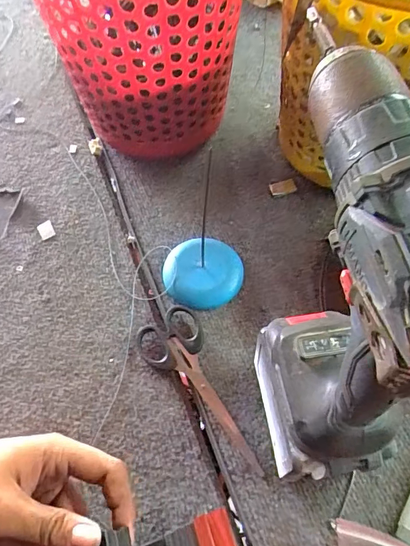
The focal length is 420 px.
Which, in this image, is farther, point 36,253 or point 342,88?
point 36,253

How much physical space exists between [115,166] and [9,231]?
0.515 ft

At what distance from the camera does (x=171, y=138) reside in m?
0.53

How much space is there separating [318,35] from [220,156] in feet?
1.12

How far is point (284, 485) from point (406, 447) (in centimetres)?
11.2

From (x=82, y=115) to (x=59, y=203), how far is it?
17.9cm

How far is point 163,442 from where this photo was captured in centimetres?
38.6

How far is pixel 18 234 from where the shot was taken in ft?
1.68

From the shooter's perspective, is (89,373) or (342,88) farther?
(89,373)

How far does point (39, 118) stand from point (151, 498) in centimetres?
52.1

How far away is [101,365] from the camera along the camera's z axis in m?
0.43

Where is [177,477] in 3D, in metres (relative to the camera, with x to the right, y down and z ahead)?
(-0.024, 0.178, 0.370)

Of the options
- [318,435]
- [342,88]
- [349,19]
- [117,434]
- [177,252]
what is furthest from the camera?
[177,252]

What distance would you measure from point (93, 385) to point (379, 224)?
0.34m

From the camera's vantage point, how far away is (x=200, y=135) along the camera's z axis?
54.4 cm

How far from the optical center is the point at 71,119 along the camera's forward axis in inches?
23.74

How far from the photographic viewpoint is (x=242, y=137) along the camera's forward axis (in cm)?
59.1

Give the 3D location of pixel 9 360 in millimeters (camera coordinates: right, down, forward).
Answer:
(-199, 89, 432)

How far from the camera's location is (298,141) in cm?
48.7

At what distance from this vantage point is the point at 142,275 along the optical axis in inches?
18.58

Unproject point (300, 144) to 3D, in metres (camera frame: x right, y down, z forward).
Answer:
(0.110, -0.148, 0.487)

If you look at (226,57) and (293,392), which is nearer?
(293,392)

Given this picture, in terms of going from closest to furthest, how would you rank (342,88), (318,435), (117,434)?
(342,88) < (318,435) < (117,434)
